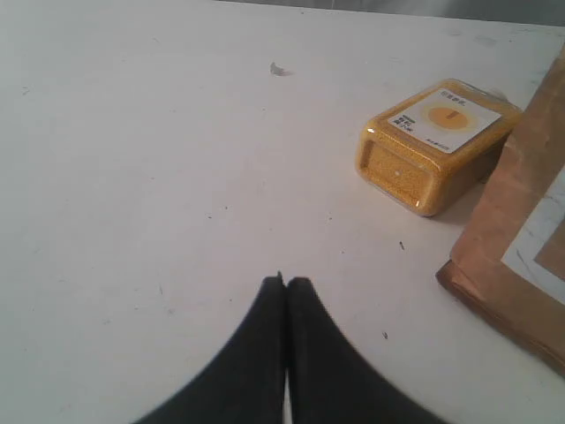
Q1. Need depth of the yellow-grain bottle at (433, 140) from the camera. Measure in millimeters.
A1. 333 millimeters.

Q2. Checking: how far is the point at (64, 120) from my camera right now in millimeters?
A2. 416 millimeters.

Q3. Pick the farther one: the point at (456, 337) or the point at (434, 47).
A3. The point at (434, 47).

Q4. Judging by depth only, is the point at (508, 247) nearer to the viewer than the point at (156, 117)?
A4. Yes.

